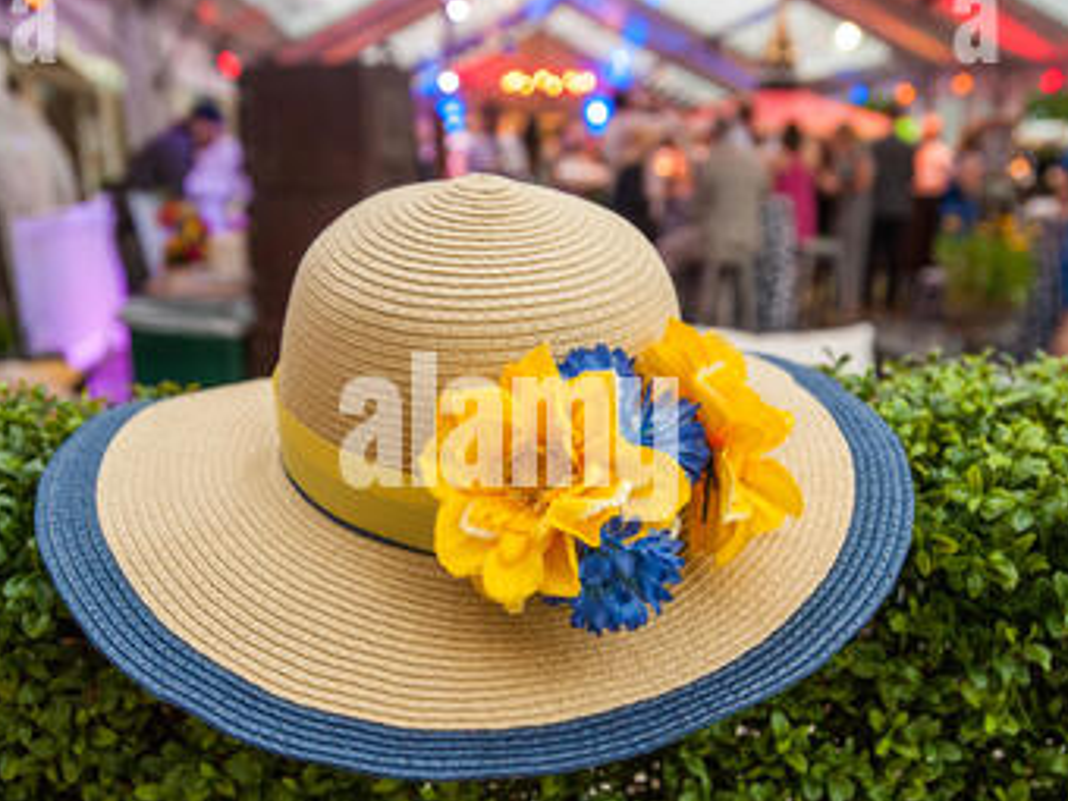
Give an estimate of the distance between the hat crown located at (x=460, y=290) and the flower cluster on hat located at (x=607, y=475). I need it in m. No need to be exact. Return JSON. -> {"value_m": 0.12}
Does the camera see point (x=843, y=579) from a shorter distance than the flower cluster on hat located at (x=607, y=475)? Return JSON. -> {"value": false}
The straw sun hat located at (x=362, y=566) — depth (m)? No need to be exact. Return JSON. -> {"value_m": 0.56}
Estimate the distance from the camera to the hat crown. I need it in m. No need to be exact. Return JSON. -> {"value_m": 0.53}
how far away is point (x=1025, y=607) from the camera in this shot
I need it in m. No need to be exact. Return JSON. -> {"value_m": 0.64}
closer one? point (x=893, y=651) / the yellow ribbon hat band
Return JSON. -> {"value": "yellow ribbon hat band"}
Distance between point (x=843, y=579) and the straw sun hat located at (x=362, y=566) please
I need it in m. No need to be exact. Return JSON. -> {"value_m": 0.23}
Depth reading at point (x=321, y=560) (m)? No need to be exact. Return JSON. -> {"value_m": 0.56}
